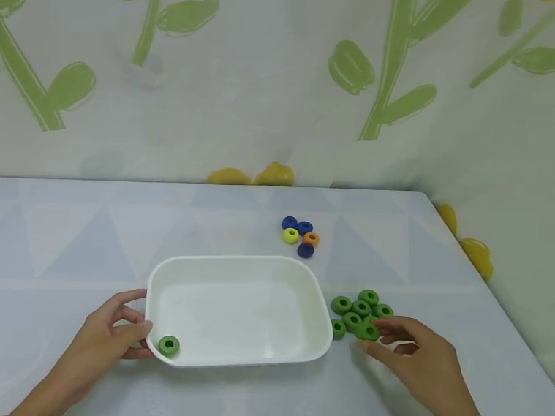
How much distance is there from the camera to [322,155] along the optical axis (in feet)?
2.38

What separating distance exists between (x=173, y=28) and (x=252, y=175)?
33.9 cm

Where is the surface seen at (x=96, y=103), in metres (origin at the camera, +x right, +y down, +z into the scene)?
(-0.300, -0.193, 0.523)

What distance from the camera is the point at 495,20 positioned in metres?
0.60

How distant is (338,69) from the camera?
579mm

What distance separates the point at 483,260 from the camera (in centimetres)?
70.5

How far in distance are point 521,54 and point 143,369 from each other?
79.7 centimetres

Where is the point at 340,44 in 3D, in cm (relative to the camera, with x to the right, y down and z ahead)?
(9.4, -28.0, 54.7)

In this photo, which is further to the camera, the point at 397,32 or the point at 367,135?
the point at 367,135

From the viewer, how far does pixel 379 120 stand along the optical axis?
0.68m

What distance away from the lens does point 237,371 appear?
1.508 ft

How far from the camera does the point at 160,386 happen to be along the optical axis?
42.1 centimetres

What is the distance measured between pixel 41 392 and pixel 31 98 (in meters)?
0.46

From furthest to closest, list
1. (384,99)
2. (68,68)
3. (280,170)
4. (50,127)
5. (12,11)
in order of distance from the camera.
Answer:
(280,170), (384,99), (50,127), (68,68), (12,11)

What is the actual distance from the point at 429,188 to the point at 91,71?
708mm

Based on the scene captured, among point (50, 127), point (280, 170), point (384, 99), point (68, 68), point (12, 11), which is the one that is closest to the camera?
point (12, 11)

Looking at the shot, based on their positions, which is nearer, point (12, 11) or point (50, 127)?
point (12, 11)

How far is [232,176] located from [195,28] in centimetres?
31.7

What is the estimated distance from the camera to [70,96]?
0.50 m

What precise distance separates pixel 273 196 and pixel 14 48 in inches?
19.77

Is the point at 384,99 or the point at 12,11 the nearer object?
the point at 12,11

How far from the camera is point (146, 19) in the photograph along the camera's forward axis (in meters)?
0.45

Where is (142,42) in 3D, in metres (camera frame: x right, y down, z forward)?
(-0.198, -0.273, 0.473)
